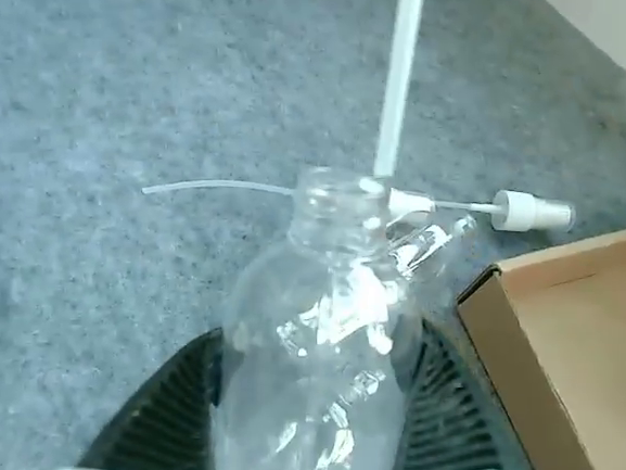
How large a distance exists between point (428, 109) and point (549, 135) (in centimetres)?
8.6

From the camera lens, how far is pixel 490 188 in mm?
290

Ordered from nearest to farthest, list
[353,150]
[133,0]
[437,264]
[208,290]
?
[208,290] < [437,264] < [353,150] < [133,0]

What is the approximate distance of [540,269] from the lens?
22.3 centimetres

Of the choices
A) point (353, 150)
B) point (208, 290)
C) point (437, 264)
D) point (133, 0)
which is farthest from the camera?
point (133, 0)

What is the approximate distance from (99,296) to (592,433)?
230 mm

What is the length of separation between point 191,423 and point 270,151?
199mm

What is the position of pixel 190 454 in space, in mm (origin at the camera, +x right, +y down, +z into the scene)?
(-21, 38, 85)

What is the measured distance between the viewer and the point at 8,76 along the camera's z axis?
0.879 feet

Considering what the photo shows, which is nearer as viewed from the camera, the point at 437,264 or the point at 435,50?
the point at 437,264

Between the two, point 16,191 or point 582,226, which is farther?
point 582,226

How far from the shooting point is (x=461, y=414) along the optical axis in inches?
3.62

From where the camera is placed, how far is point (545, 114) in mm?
337

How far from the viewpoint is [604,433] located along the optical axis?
8.73 inches

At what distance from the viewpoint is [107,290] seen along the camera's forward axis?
0.707 ft

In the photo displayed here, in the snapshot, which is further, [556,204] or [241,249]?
[556,204]

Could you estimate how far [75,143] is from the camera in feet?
0.830

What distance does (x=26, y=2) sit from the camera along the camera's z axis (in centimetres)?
30.1

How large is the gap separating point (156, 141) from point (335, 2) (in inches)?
7.16

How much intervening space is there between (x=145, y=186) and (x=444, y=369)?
0.618 feet

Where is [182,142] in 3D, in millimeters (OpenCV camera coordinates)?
(-70, -49, 266)

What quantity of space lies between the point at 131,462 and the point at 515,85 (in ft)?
1.146

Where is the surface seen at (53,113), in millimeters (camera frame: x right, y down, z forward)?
(-134, -63, 260)
